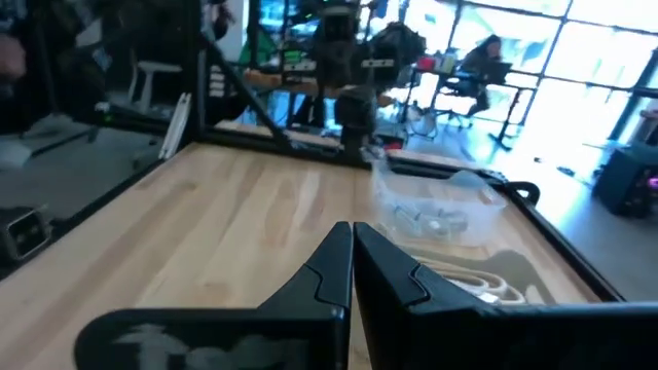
- camera to the spot at pixel 232,176 distance pls
Report lengths in cm. No need to be exact.
- I'd say 63 centimeters.
- Tell me how far into the scene the spot at pixel 537,90 sits, measured from the camera. Report lengths in cm. No need to be exact.
- Estimated at 421 centimeters.
- Quick one: the spot at pixel 329,268 nearer the lens than the spot at pixel 457,57?
- yes
- What's the depth of the spot at pixel 193,65 in this frame in cm? No need to be exact.
- Roughly 68 centimeters from the viewpoint.
- Estimate how far from the lens the spot at pixel 510,23 is. Report lengths in cm. No need to be exact.
- About 397 centimeters.
- Distance from the spot at pixel 457,57 to the spot at pixel 329,268 in cm? No need to be exact.
- Roughly 426 centimeters in a straight line.
- Estimate the true distance between the spot at pixel 232,176 and the spot at pixel 537,90. Report lengths in cm. No need to be exact.
- It's about 471 centimeters.
